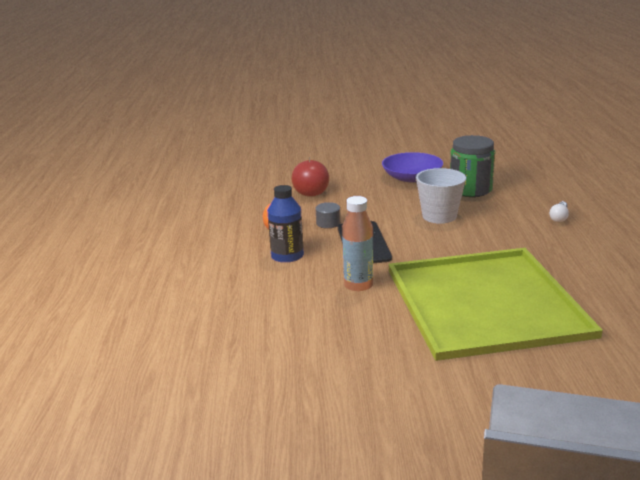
What's the as-the-crow-flies distance from the bottle near x=357, y=246 to the cup near x=440, y=197, in meters? Format: JSON Answer: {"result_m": 0.277}
What's the as-the-crow-flies distance from the surface at x=5, y=347 to the tray near x=489, y=304, in meters? Format: JSON Answer: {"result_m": 0.704}
What's the as-the-crow-flies distance from the surface at x=382, y=238 to the jar near x=474, y=163, in meters? Format: JSON Answer: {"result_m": 0.271}
What's the as-the-crow-flies distance from the surface at x=441, y=220 to the surface at x=471, y=459, in meters? Format: JSON Answer: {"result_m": 0.606}
What's the as-the-crow-flies distance from the surface at x=516, y=425 to the surface at x=427, y=402, in meters? Format: JSON Answer: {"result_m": 0.111}
Depth estimate for the cup near x=440, y=197, please. I need it in meters. Format: JSON Answer: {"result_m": 1.295}
How far does the tray near x=489, y=304 lie from the point of view of this shot, in meters? Format: JSON Answer: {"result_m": 1.065}
